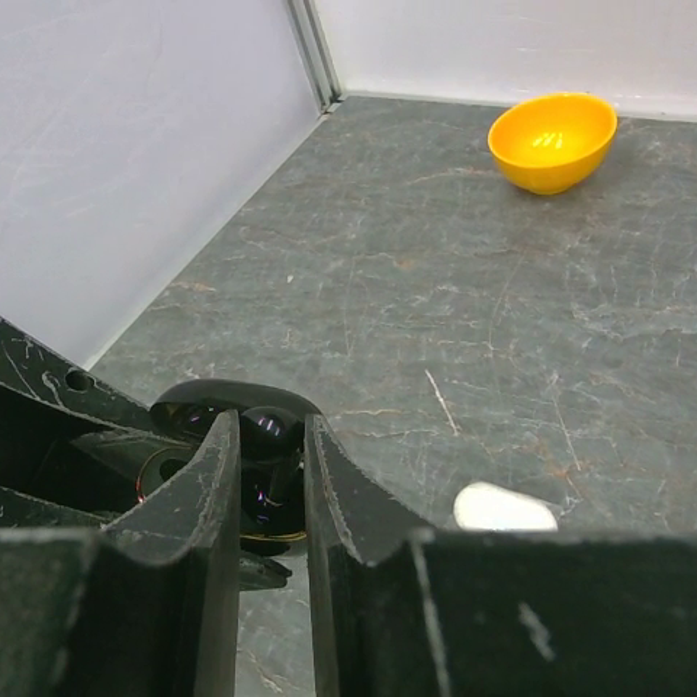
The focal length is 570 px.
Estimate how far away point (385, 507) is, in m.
0.087
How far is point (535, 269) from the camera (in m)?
0.517
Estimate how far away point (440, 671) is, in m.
0.032
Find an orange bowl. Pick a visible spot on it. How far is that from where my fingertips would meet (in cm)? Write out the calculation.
Where the fingertips would meet: at (276, 429), depth ≈ 14.9 cm
Orange bowl: at (552, 138), depth ≈ 56.9 cm
Ahead = object depth - fingertip depth = 56.9 - 14.9 = 42.0 cm
Right of the fingertips ≈ 27.4 cm
Down from the fingertips ≈ -23.4 cm
Distance = √(ahead² + right² + down²) = √(42.0² + 27.4² + (-23.4)²) = 55.3 cm
